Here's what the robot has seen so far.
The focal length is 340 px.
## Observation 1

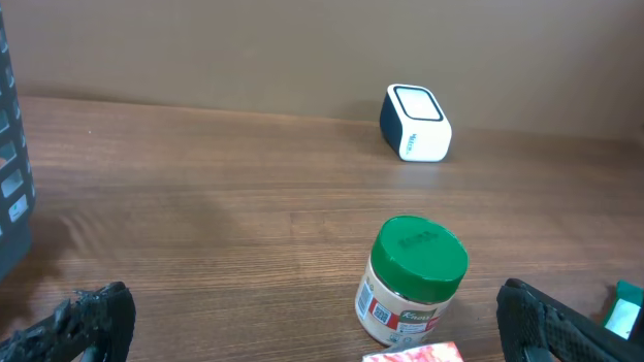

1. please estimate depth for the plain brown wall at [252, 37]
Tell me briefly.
I'd say 0.535 meters.
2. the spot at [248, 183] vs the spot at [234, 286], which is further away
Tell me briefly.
I think the spot at [248, 183].
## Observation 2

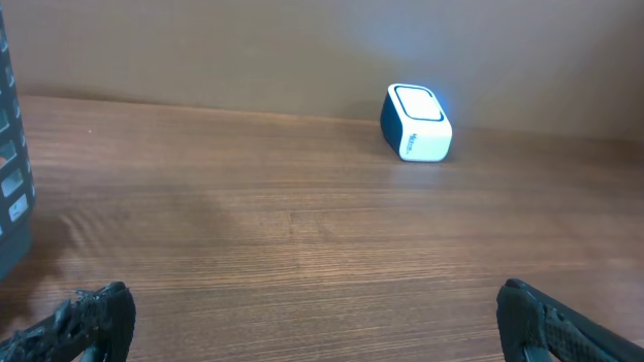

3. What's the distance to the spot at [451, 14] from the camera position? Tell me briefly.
Somewhere near 0.568 meters.
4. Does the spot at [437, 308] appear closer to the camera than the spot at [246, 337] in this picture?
No.
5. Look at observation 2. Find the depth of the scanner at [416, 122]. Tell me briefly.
The camera is 0.512 meters from the scanner at [416, 122].
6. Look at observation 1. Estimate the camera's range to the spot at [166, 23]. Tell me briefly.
Around 0.502 meters.
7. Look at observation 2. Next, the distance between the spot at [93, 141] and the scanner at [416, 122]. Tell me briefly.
Just about 0.451 meters.
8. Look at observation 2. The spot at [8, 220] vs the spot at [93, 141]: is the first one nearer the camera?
Yes.
